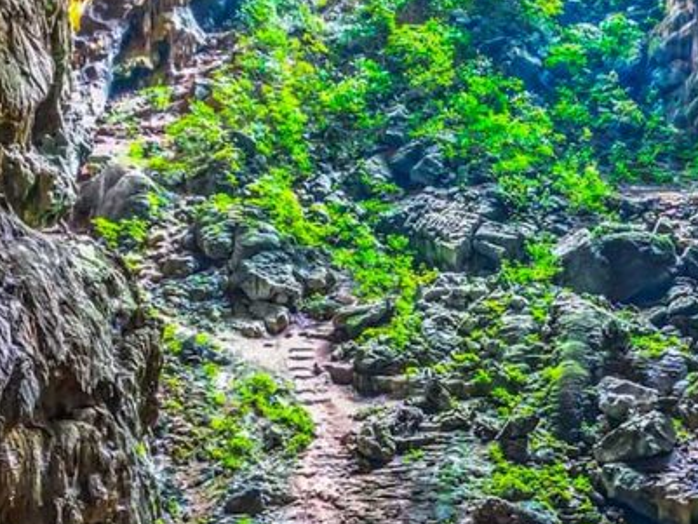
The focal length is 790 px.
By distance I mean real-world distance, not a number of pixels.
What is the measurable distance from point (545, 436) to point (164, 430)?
17.4 ft

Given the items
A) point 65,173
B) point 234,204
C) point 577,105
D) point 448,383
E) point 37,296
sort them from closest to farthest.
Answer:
point 37,296 → point 65,173 → point 448,383 → point 234,204 → point 577,105

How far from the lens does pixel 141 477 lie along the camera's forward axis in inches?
336

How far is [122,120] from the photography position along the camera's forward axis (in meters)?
19.4

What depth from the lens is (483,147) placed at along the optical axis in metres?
19.4

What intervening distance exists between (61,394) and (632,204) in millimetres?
13500

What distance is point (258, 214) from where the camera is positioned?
17.0 meters

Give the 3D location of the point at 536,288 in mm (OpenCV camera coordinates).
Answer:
(3672, 494, 14944)

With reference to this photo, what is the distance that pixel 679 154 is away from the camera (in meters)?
19.0

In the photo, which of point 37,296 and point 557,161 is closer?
point 37,296

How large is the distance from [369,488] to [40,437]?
478 centimetres

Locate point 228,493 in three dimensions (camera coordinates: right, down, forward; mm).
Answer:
(-1416, 2837, 10019)

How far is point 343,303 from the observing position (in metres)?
15.4

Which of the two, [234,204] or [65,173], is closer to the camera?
[65,173]

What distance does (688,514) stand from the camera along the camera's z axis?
916 centimetres

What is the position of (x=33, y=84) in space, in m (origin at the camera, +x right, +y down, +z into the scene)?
(-3.24, -1.87, 8.70)

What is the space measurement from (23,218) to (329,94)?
1308cm

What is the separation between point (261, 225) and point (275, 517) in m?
7.89

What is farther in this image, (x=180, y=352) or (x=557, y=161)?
(x=557, y=161)

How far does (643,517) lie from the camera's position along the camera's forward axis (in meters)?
9.56

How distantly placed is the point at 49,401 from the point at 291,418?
5.04 metres

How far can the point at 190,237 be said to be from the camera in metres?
16.5

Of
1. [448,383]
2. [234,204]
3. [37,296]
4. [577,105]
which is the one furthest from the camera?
[577,105]
